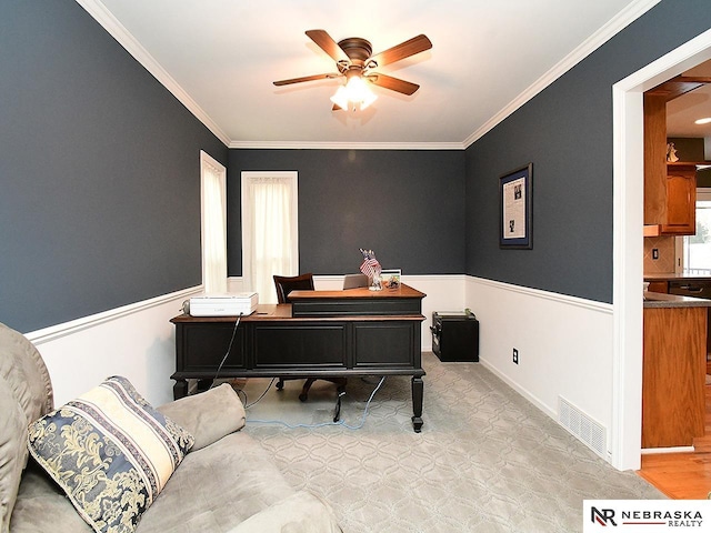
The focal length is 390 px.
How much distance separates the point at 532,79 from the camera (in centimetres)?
311

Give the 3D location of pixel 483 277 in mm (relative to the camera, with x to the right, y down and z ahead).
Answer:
(1490, 123, 4484)

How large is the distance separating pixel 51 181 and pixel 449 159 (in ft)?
14.2

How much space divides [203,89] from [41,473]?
119 inches

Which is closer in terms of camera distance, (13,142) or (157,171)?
(13,142)

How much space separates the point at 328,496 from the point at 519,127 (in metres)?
3.35

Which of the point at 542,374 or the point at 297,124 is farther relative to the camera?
the point at 297,124

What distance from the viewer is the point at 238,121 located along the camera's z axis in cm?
411

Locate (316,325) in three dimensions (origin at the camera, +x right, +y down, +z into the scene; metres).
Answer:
(-0.28, 0.42, 2.76)

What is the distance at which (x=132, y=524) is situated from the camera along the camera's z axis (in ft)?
3.69

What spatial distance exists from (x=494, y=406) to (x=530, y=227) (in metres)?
1.56

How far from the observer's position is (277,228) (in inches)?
198

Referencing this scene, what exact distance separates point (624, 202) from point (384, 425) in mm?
2147

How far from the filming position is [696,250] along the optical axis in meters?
5.88

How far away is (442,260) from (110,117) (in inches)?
155

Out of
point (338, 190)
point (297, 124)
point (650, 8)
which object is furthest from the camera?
point (338, 190)

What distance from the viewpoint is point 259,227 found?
5004mm

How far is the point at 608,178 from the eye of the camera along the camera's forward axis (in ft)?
7.81

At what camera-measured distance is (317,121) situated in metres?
4.12

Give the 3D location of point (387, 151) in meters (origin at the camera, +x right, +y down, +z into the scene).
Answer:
(0.41, -1.49, 5.01)

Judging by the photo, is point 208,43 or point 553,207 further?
point 553,207

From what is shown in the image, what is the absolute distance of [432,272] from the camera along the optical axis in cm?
511

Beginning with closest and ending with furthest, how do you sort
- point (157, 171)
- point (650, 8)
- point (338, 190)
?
point (650, 8) < point (157, 171) < point (338, 190)
